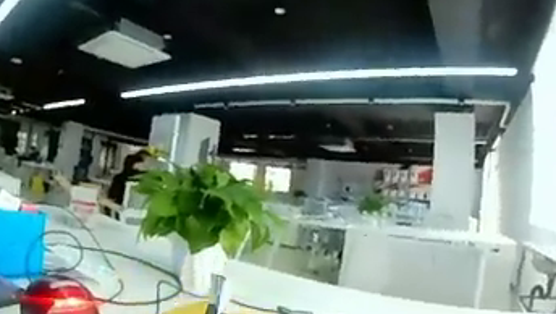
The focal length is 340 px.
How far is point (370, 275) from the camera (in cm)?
94.3
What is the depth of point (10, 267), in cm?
53.7
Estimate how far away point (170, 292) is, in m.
0.708
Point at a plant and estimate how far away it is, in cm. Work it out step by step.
Position in the image: (201, 204)
Endpoints: (145, 206), (266, 211)
Span in the image = sqrt((266 - 145)^2 + (211 - 206)^2) = 121 px
Physical span ≈ 28.5 cm
Depth = focal length * physical span / span in the image = 340 * 28.5 / 121 = 80.1 cm
